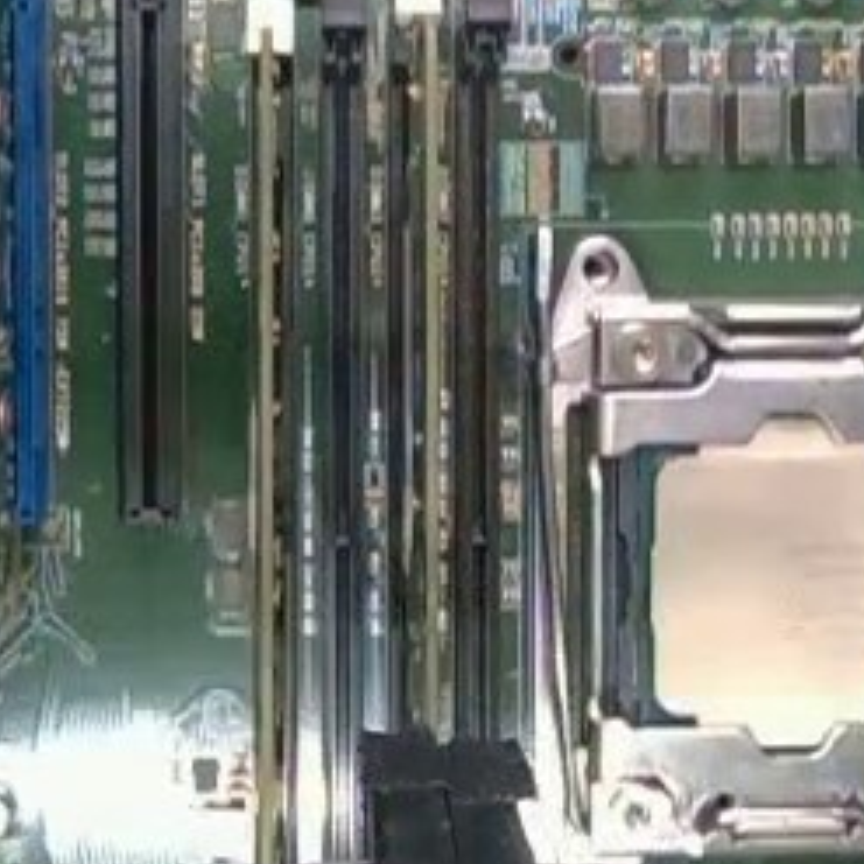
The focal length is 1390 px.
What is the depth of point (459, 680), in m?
0.210
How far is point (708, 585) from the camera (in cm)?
20.5
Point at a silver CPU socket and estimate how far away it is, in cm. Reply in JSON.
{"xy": [795, 582], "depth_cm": 20.5}
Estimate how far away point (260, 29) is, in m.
0.190
